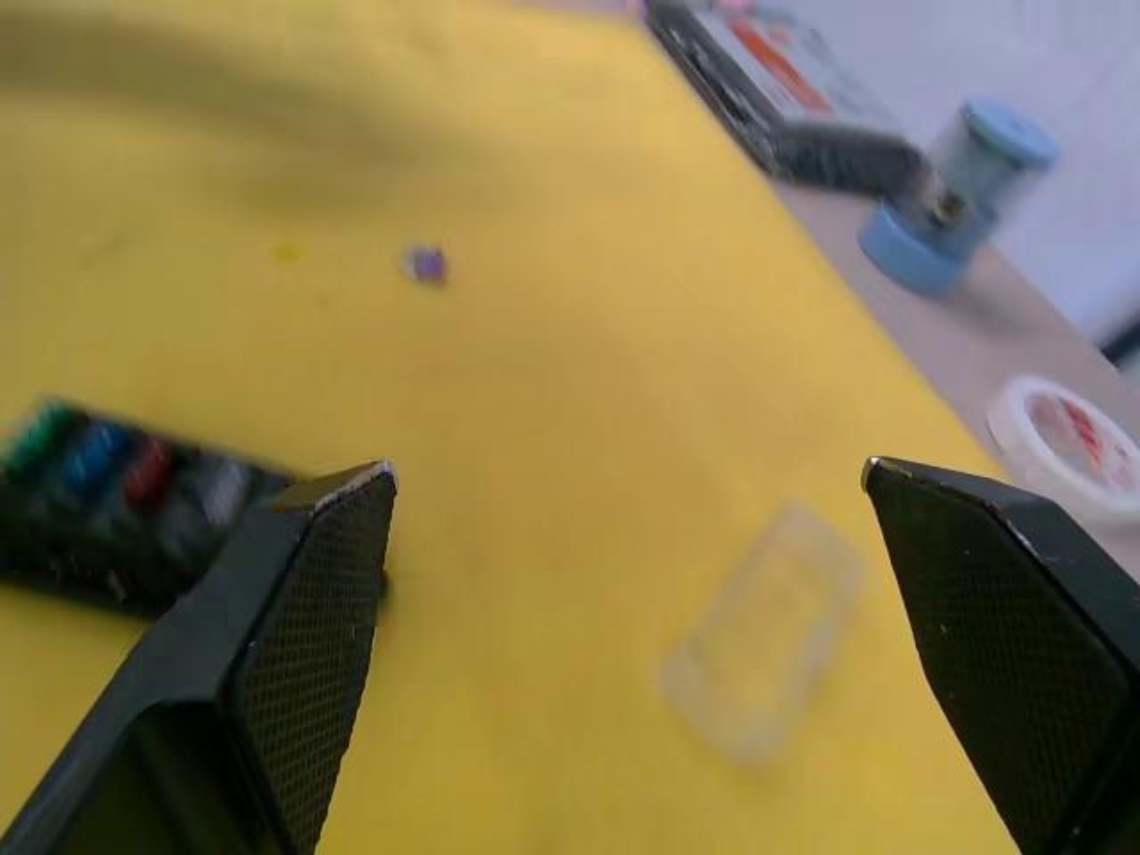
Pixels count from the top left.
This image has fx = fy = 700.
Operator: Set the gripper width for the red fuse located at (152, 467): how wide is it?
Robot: 1.1 cm.
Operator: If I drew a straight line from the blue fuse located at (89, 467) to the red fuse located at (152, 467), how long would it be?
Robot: 1.3 cm.
